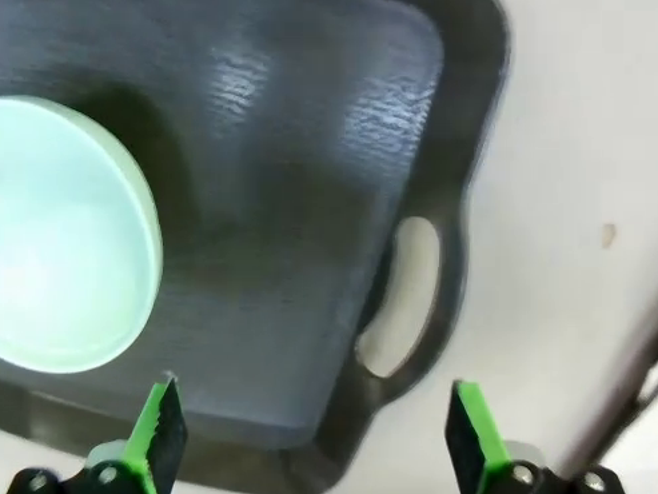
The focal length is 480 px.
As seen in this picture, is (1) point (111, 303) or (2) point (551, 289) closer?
(1) point (111, 303)

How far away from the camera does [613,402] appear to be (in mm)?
286

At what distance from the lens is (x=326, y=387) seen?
0.840ft

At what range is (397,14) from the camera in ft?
0.578

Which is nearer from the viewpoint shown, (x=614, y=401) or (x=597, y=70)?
(x=597, y=70)

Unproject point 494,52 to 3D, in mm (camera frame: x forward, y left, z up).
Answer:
(165, -62, 72)

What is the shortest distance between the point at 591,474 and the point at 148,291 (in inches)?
5.76

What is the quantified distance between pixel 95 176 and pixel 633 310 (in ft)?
0.942

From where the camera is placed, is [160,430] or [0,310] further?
[0,310]

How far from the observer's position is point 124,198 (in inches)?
5.84

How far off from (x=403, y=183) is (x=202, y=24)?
0.351ft

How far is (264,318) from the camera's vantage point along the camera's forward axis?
23.4 centimetres

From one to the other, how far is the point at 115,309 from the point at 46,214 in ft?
0.143

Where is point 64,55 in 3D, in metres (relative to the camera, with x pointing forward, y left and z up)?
(0.173, 0.111, 0.082)

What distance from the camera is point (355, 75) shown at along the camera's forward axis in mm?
186

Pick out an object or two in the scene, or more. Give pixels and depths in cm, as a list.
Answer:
- slotted handle (403,301): 23.5 cm

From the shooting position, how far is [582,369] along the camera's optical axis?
0.268 metres

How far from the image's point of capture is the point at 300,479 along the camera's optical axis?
0.269 m
